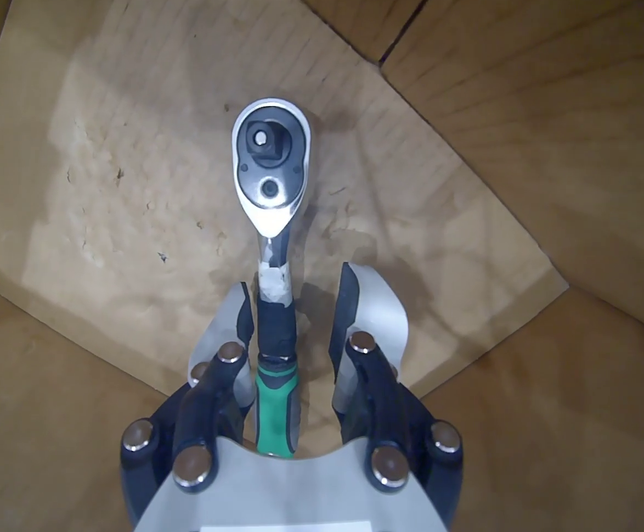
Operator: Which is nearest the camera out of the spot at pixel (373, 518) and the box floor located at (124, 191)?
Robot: spot at pixel (373, 518)
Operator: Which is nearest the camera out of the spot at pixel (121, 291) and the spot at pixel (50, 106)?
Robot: spot at pixel (50, 106)
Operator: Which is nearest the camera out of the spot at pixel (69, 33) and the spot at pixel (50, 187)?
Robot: spot at pixel (69, 33)
